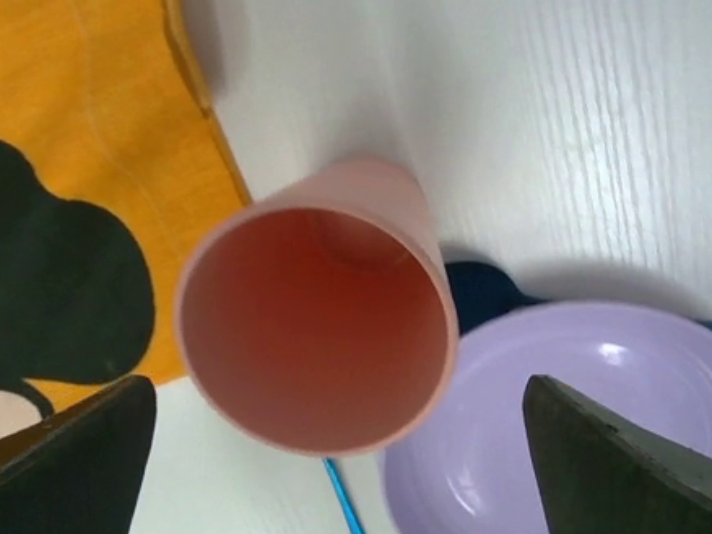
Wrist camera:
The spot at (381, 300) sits 11.3 in from the camera.
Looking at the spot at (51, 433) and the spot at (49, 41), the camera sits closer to the spot at (51, 433).
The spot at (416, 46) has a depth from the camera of 10.9 in.
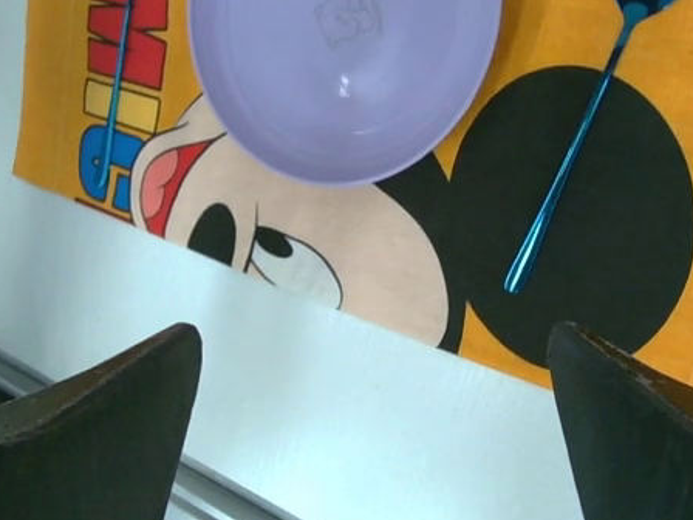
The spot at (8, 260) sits 21.5 in from the camera.
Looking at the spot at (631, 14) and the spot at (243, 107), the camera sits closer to the spot at (631, 14).
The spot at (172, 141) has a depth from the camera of 17.3 in.
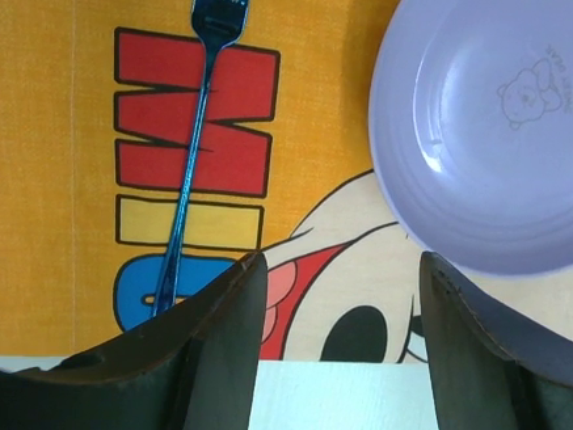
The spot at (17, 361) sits 11.6 in from the camera.
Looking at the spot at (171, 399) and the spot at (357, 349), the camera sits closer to the spot at (171, 399).
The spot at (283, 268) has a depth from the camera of 11.4 in.
